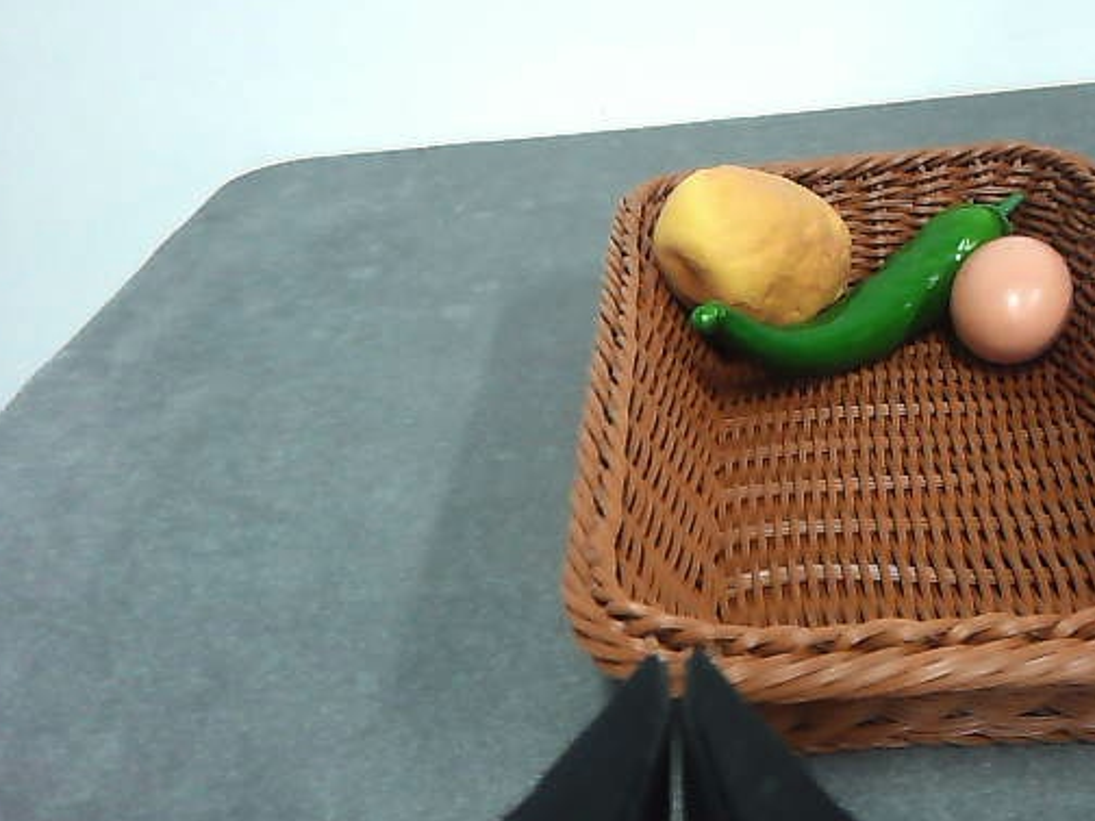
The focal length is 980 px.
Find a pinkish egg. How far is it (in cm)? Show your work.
Location: (1009, 300)
Endpoints: (971, 353), (1051, 247)
Apparent size = sqrt((1051 - 971)^2 + (353 - 247)^2) = 133 px
True size: about 4.7 cm
Depth = focal length * true size / apparent size = 980 * 4.7 / 133 = 34.6 cm
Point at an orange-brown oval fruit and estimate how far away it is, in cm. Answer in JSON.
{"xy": [752, 244], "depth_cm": 34.5}
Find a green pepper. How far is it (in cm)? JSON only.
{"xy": [867, 313], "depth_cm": 37.0}
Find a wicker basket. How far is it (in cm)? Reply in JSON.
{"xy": [683, 470], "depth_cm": 30.5}
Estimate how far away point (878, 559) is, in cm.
29.8
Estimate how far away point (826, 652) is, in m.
0.20
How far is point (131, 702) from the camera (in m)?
0.29
